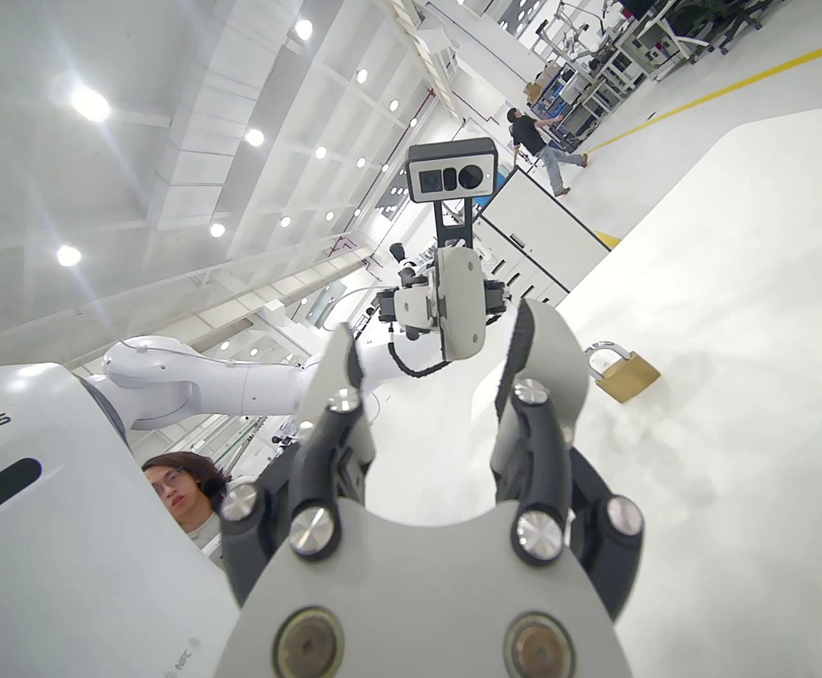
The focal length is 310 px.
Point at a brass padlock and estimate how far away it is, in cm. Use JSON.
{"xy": [632, 373], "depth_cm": 26.7}
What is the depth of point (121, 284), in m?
3.36
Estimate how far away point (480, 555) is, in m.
0.05
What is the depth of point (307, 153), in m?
4.38
